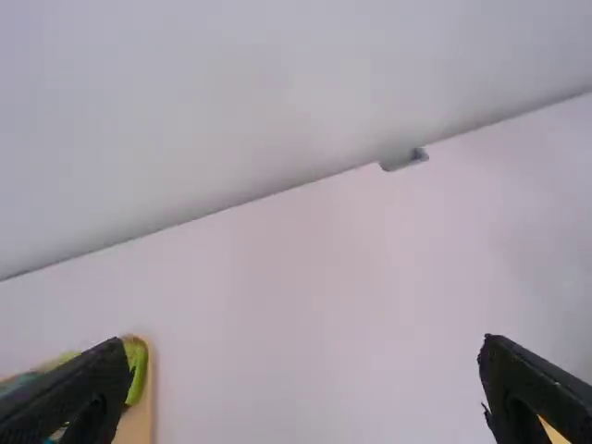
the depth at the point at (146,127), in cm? about 43.6cm
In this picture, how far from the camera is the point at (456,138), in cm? about 52.2cm
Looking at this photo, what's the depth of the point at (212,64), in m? about 0.408m
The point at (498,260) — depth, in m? about 0.368m
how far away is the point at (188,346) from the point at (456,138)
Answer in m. about 0.450m
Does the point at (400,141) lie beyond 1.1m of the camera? nope
